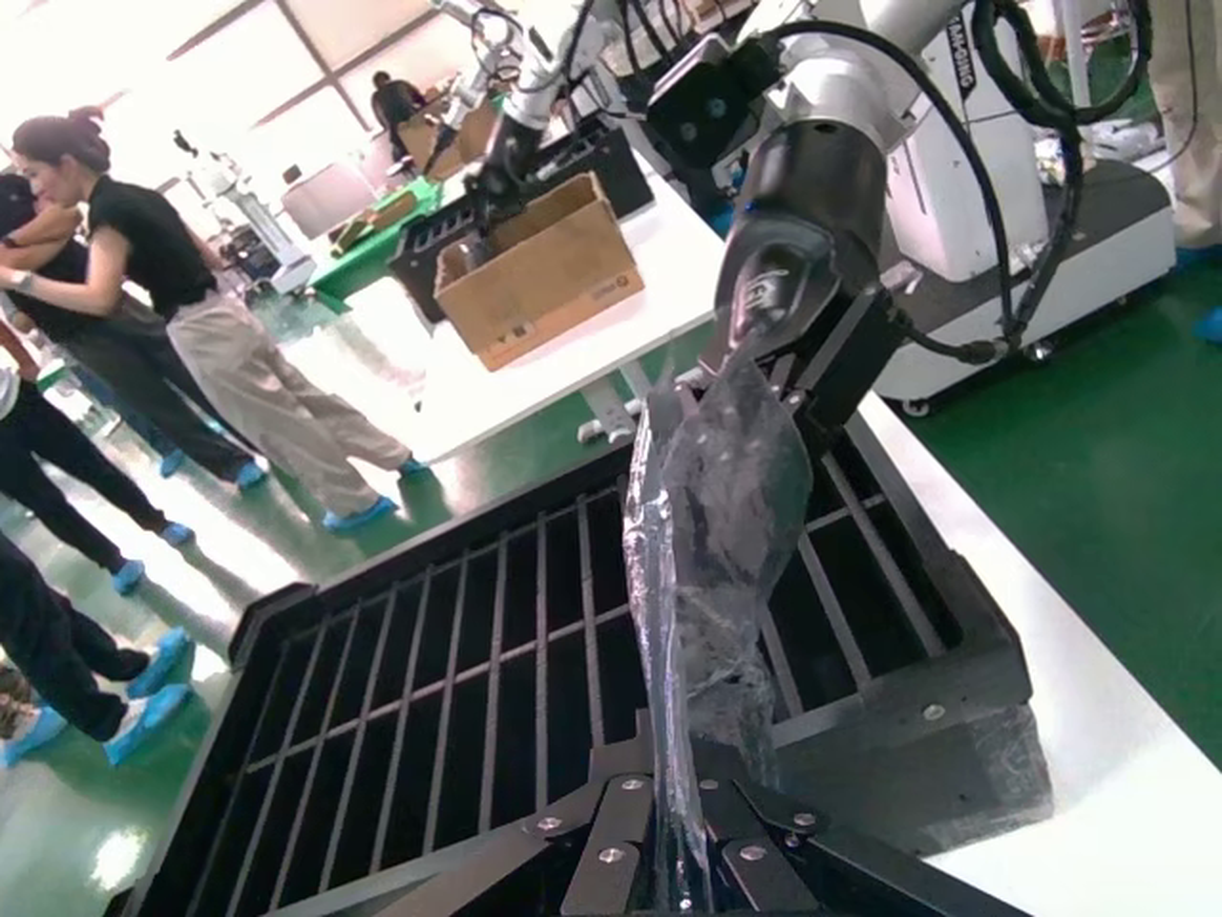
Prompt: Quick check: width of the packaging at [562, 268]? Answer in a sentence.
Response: The span of the packaging at [562, 268] from edge to edge is 11.9 inches.

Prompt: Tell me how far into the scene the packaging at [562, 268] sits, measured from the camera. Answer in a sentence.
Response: From the viewpoint of this photo, the packaging at [562, 268] is 47.2 inches away.

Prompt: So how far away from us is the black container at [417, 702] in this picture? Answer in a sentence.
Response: The depth at the black container at [417, 702] is 21.6 inches.

